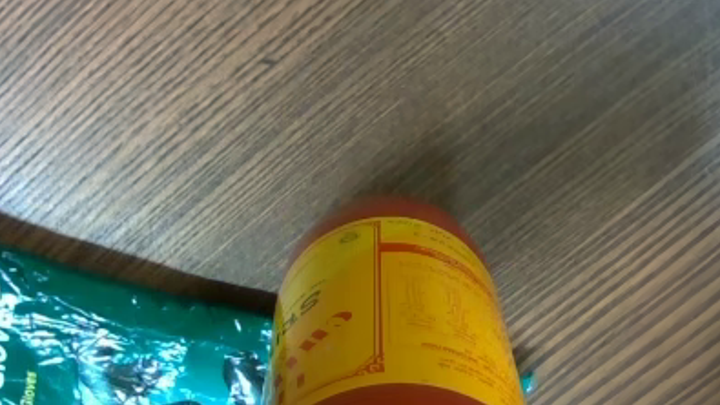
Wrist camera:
Say which is nearer to the lens: the surface at 513,374 or the surface at 607,20.
Answer:
surface at 513,374
How much distance lies between the surface at 206,33 and the surface at 637,234, point to point, in centimeters? Digits only.
Answer:
16.8
depth of the surface at 22,95
Report lengths in centimeters. Digits only.
Answer:
19.8
Tell me if the surface at 183,22 is beyond 50 centimetres from the camera. Return a boolean.
Answer:
false
Between the surface at 607,20 and the surface at 183,22, what's the distance, in centimeters? Digits only.
Answer:
13.9
